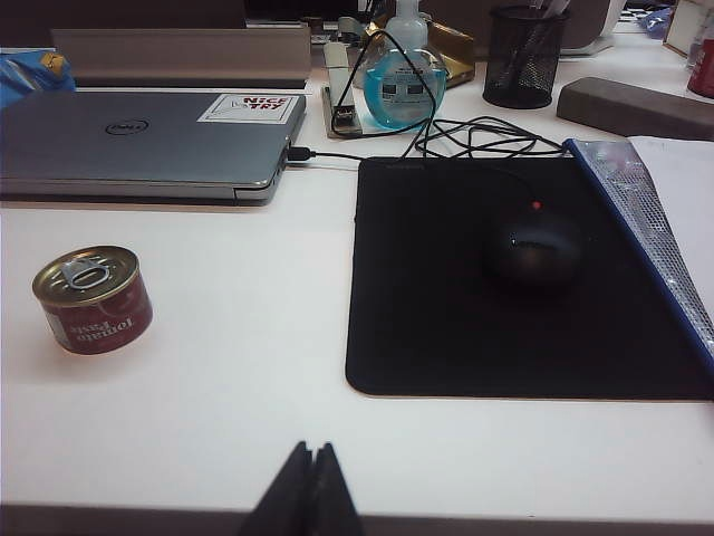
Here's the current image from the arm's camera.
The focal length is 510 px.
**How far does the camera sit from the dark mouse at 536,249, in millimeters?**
Close to 316 mm.

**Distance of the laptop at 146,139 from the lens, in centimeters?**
It's 48.0 cm away.

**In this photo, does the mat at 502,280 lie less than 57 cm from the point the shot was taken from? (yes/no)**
yes

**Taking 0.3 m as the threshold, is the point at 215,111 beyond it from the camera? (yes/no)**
yes

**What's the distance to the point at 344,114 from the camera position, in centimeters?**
I'd say 53.3 cm.

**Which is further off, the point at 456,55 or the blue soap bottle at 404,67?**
The point at 456,55 is further.

